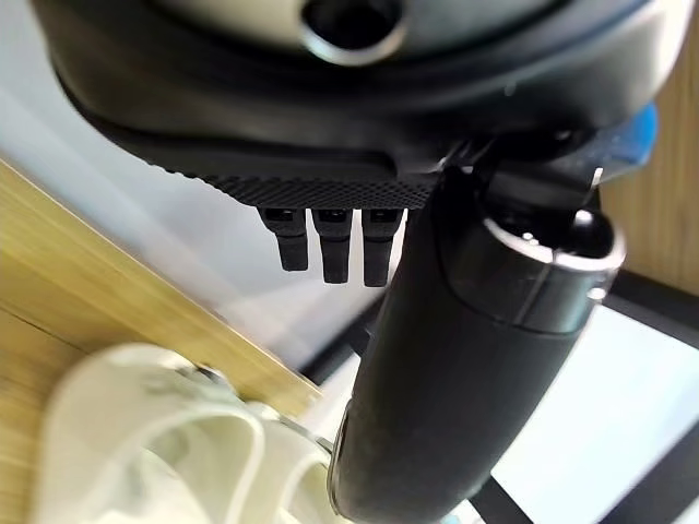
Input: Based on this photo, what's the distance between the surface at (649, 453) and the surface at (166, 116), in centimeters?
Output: Roughly 28.5 cm.
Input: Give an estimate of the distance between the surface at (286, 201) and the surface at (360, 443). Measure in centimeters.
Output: Roughly 6.8 cm.
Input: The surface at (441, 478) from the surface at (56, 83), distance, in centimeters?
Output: Roughly 30.6 cm.
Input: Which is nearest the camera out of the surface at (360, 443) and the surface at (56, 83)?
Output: The surface at (360, 443).
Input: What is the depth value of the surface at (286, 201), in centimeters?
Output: Roughly 9.0 cm.
